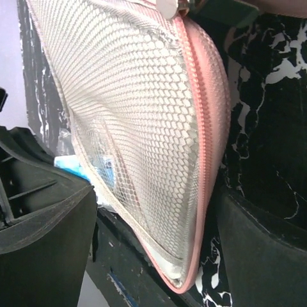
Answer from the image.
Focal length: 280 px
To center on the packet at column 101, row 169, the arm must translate left.
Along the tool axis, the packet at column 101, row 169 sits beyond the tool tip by 6.0cm.
